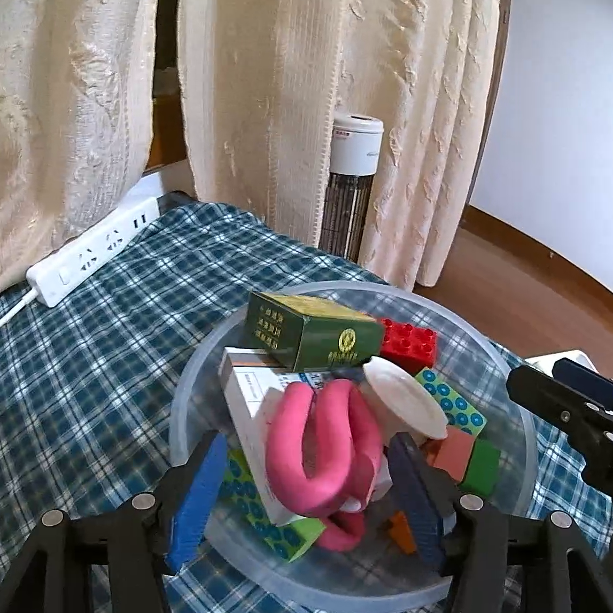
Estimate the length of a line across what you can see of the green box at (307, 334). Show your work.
Actual size ≈ 8.4 cm
Edge pixels: (243, 324), (380, 346)
Apparent size = √((380 − 243)² + (346 − 324)²) = 139 px
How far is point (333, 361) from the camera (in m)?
0.181
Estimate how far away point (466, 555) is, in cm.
5.5
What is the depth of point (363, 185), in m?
0.530
